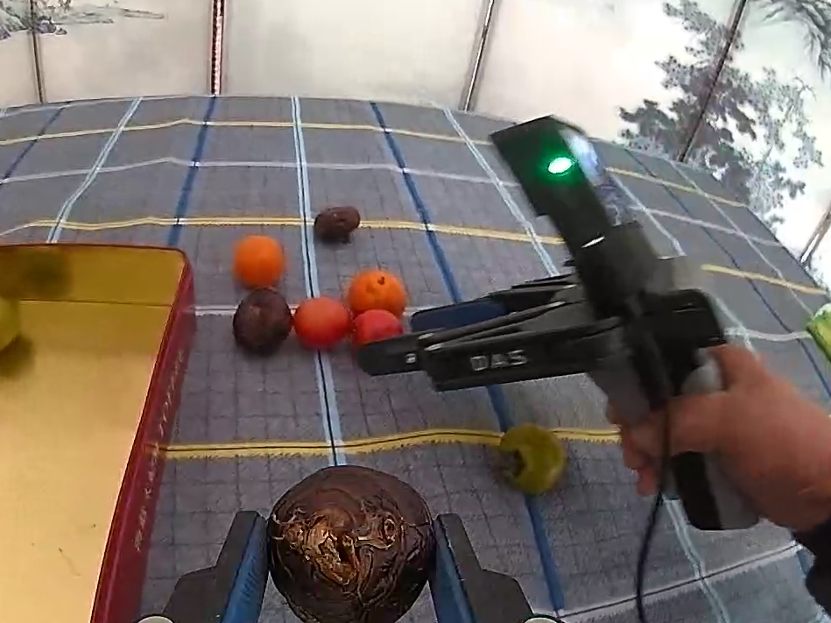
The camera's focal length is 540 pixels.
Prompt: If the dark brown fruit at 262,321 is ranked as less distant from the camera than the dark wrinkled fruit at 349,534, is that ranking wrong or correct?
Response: wrong

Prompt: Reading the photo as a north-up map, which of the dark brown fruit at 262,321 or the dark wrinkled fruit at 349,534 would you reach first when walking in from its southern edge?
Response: the dark wrinkled fruit

